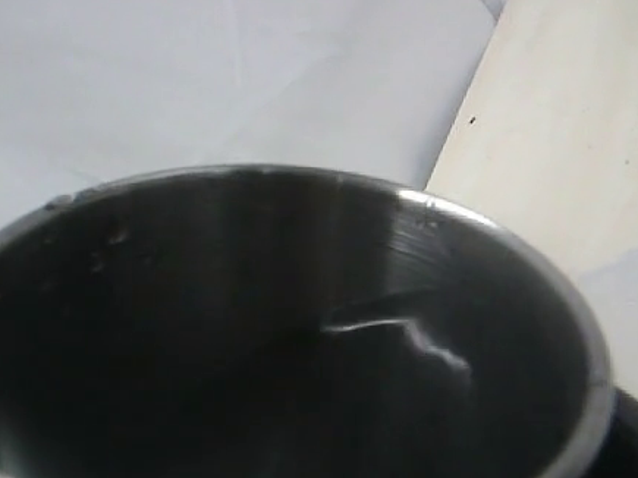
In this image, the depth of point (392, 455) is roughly 5.4 in.
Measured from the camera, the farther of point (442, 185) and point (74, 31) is point (442, 185).
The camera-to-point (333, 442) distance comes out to 5.6 in.
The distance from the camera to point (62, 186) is 15.4 in.
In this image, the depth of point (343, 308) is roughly 5.5 in.
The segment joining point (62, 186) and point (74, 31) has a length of 3.6 in.
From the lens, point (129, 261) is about 5.0 in away.
